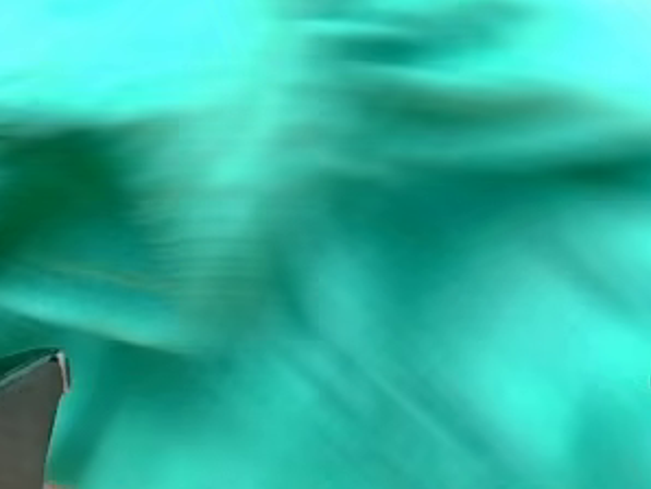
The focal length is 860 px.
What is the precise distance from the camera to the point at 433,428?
141mm

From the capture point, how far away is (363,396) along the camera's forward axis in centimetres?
14.2

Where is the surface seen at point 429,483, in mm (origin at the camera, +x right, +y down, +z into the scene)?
(18, 40, 143)

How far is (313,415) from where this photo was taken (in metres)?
0.14

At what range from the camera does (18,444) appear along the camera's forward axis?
3.46 inches

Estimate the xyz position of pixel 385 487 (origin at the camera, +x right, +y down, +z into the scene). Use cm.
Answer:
(1.0, 4.2, 14.4)

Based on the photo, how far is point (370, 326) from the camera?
144 millimetres

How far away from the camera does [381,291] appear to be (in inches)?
5.72

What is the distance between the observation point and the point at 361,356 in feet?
0.47

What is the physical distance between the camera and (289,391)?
14.5 centimetres

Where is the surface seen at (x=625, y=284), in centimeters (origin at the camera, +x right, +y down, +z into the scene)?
(4.9, 0.7, 13.9)

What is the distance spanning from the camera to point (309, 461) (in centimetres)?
14.7
